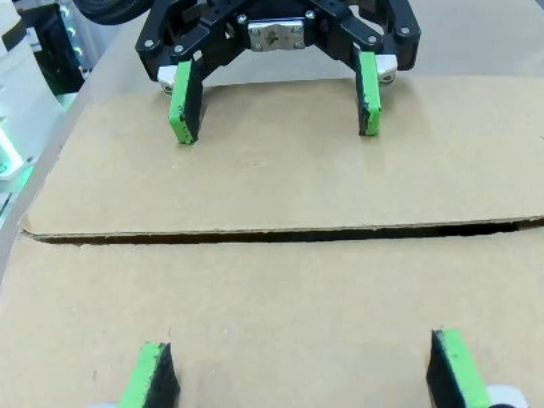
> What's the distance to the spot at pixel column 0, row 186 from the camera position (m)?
0.615 metres
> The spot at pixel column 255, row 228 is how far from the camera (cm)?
20.2 centimetres
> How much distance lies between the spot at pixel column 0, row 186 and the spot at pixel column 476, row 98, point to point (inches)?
24.4 inches
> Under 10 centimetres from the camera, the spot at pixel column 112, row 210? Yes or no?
No
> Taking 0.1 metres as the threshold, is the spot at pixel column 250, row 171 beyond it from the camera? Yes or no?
Yes
